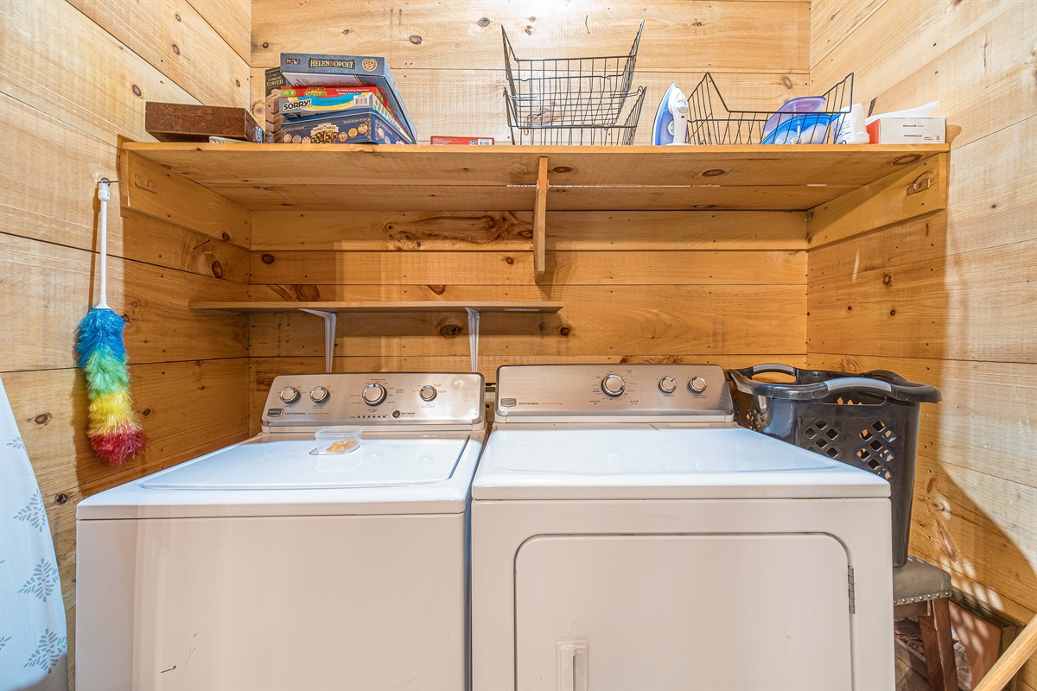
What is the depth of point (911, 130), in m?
1.17
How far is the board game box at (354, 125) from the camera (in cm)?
122.4
